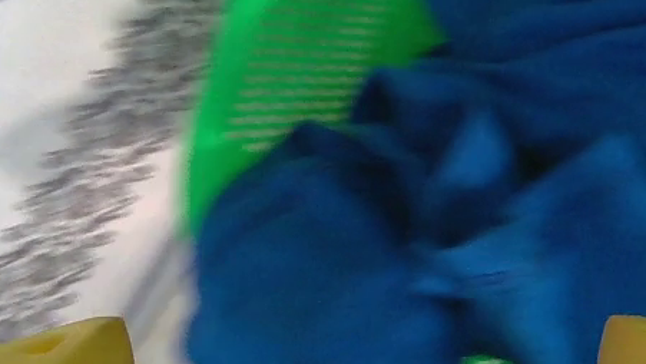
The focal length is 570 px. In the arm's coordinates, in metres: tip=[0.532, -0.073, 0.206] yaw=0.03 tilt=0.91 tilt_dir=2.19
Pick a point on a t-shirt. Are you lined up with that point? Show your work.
T-shirt: pixel (549, 155)
Spot straight below the gripper: (547, 317)
Gap right in the image ~ 0.002 m
Gap up in the image ~ 0.050 m
Image right, in the arm's axes = (cos(yaw), sin(yaw)) = (cos(0.03), sin(0.03)) = (1.000, 0.030)
Image up, in the arm's axes = (-sin(yaw), cos(yaw)) = (-0.030, 1.000)
Move = gap right * image right + gap up * image up = 0.002 * (1.000, 0.030) + 0.050 * (-0.030, 1.000) = (0.001, 0.050) m
Target = tip + move = (0.532, -0.073) + (0.001, 0.050) = (0.533, -0.023) m
Distance to move = sqrt(0.001**2 + 0.050**2) = 0.050 m
Lined up (within 0.02 m)? 0.050 >= 0.02, so no
